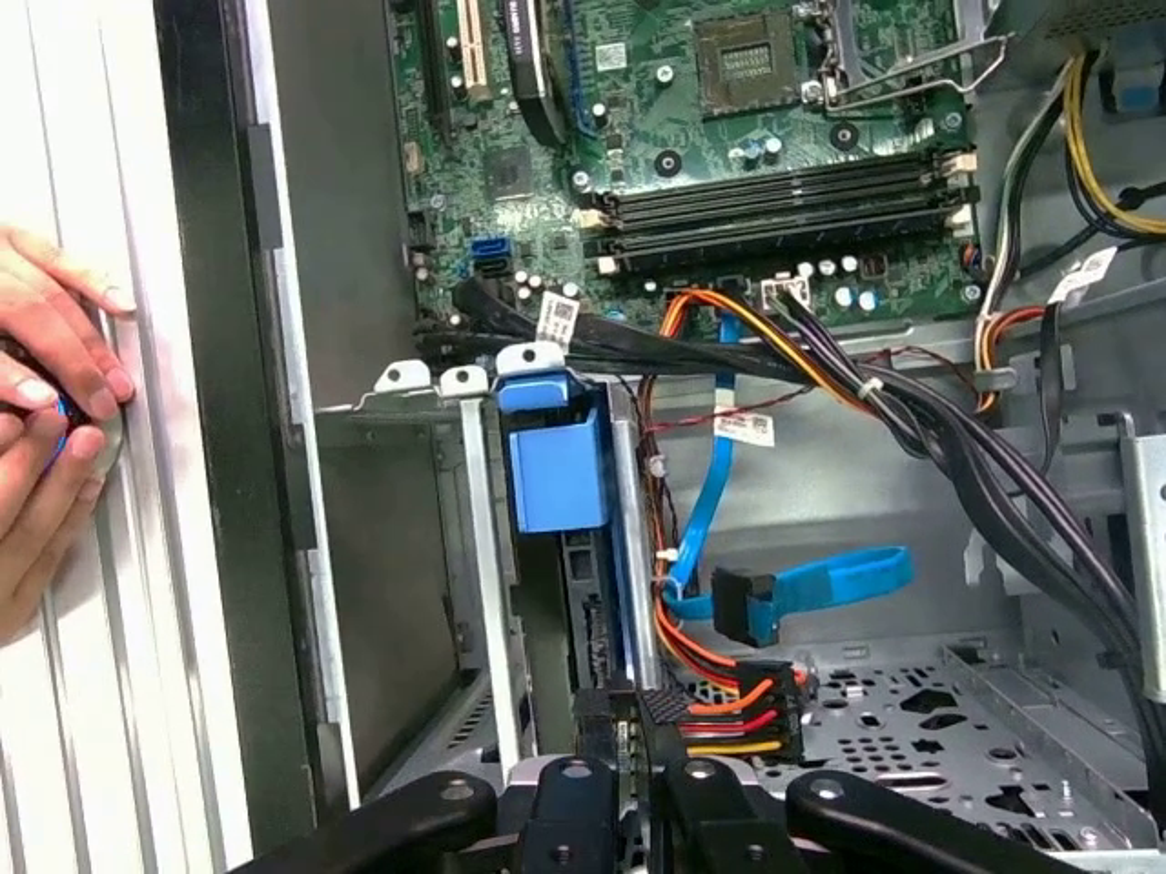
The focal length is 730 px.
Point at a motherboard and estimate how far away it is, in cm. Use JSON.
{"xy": [609, 153], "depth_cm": 32.1}
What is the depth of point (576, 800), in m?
0.101
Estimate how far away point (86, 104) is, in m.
0.377
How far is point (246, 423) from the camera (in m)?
0.177
